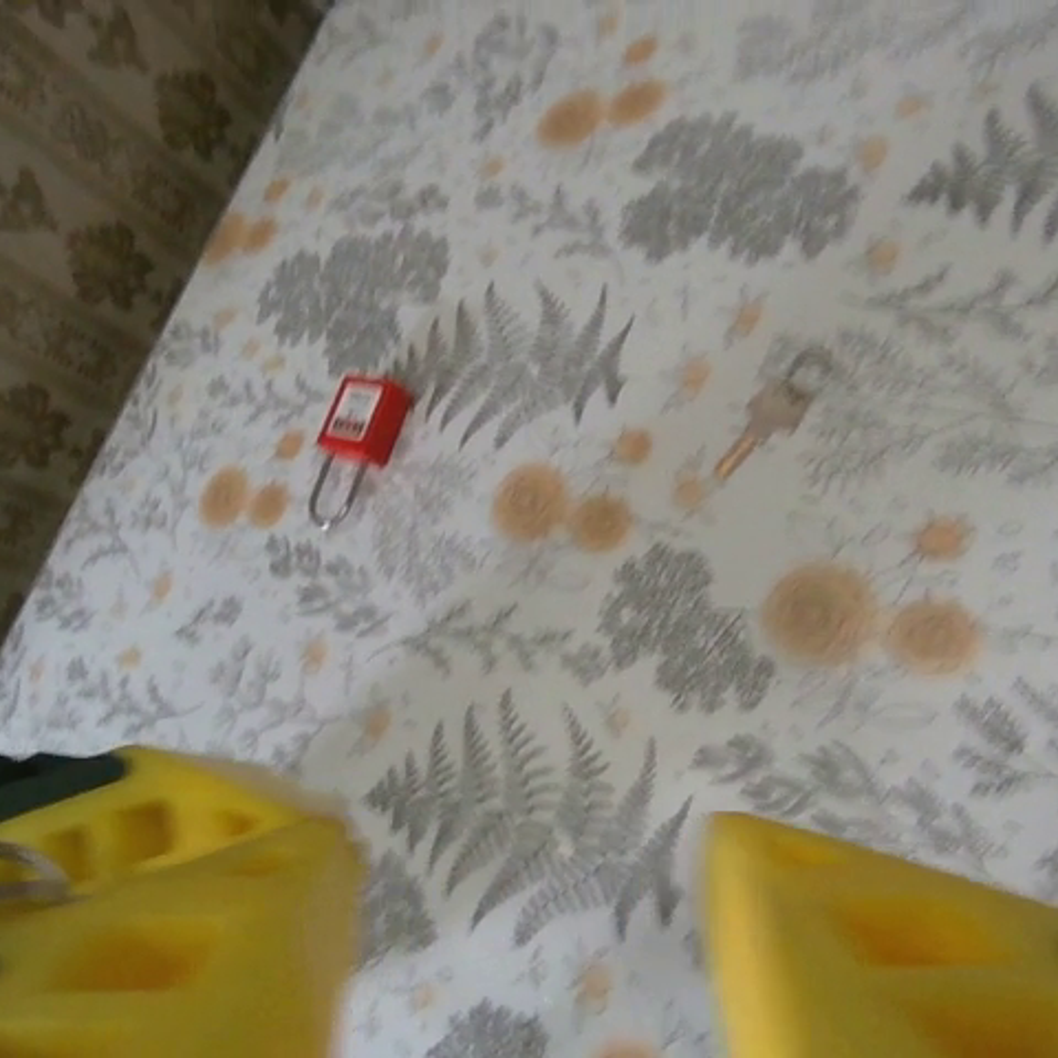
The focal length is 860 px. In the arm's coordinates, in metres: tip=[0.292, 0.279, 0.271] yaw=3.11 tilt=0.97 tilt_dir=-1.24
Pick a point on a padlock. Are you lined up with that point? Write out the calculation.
Padlock: pixel (366, 413)
Going straight down, the gripper lands at: (866, 904)
Error right in the picture: about -0.207 m
Error up in the picture: about 0.251 m
Picture right, in the arm's axes = (cos(yaw), sin(yaw)) = (cos(3.11), sin(3.11)) = (-1.000, 0.032)
Picture up, in the arm's axes = (-sin(yaw), cos(yaw)) = (-0.032, -1.000)
Move = error right * picture right + error up * picture up = -0.207 * (-1.000, 0.032) + 0.251 * (-0.032, -1.000) = (0.199, -0.258) m
Goal = tip + move = (0.292, 0.279) + (0.199, -0.258) = (0.491, 0.021) m
Distance to move = sqrt(0.199^2 + (-0.258)^2) = 0.326 m
Lined up (within 0.02 m)? 0.326 >= 0.02, so no
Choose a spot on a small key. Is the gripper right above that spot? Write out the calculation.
Small key: pixel (779, 408)
Going straight down, the gripper lands at: (866, 904)
Error right in the picture: about 0.001 m
Error up in the picture: about 0.199 m
Picture right, in the arm's axes = (cos(yaw), sin(yaw)) = (cos(3.11), sin(3.11)) = (-1.000, 0.032)
Picture up, in the arm's axes = (-sin(yaw), cos(yaw)) = (-0.032, -1.000)
Move = error right * picture right + error up * picture up = 0.001 * (-1.000, 0.032) + 0.199 * (-0.032, -1.000) = (-0.007, -0.199) m
Goal = tip + move = (0.292, 0.279) + (-0.007, -0.199) = (0.285, 0.080) m
Distance to move = sqrt((-0.007)^2 + (-0.199)^2) = 0.199 m
Lined up (within 0.02 m)? 0.199 >= 0.02, so no
